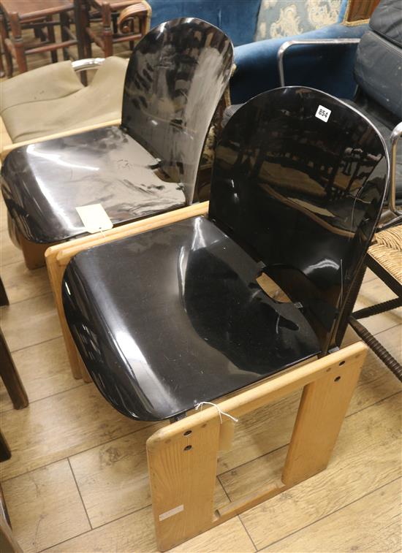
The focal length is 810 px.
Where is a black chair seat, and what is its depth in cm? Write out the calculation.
Location: (177, 320)
Endpoints: (65, 304), (317, 342)
Size in the image = √((317 − 65)² + (342 − 304)²) = 255 px
True size ≈ 50.7 cm
Depth = focal length × true size ÷ size in the image = 810 × 50.7 ÷ 255 = 161.0 cm
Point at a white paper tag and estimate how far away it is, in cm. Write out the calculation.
Location: (94, 218)
Endpoints: (75, 207), (112, 228)
Size in the image = √((112 − 75)² + (228 − 207)²) = 43 px
True size ≈ 9.6 cm
Depth = focal length × true size ÷ size in the image = 810 × 9.6 ÷ 43 = 180.8 cm
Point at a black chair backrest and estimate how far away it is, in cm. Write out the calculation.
Location: (301, 196)
Endpoints: (281, 88), (330, 347)
Size in the image = √((330 − 281)² + (347 − 88)²) = 264 px
True size ≈ 51.6 cm
Depth = focal length × true size ÷ size in the image = 810 × 51.6 ÷ 264 = 158.3 cm
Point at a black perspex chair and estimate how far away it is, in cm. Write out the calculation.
Location: (224, 302)
Endpoints: (158, 547), (327, 98)
Size in the image = √((327 − 158)² + (547 − 98)²) = 480 px
True size ≈ 94.6 cm
Depth = focal length × true size ÷ size in the image = 810 × 94.6 ÷ 480 = 159.6 cm
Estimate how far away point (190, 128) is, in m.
1.934
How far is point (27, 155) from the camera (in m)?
2.060
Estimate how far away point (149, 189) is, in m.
1.964
